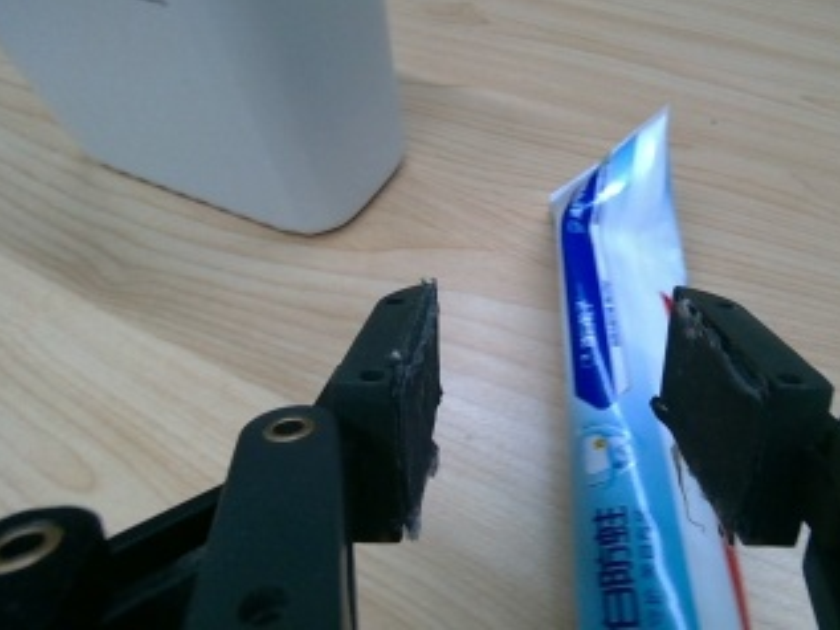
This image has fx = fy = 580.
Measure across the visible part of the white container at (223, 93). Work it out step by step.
Physical size ≈ 13.8 cm
Edge pixels: (54, 113), (398, 113)
Size in the image = 398 - 54 = 344 px
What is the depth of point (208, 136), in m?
0.19
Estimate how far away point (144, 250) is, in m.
0.22
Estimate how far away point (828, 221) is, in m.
0.23
